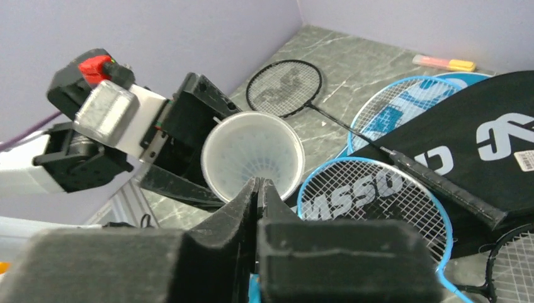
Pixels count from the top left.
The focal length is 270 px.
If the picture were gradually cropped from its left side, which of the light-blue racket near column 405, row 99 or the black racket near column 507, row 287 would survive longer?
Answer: the black racket
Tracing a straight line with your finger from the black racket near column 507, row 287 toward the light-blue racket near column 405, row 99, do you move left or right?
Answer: left
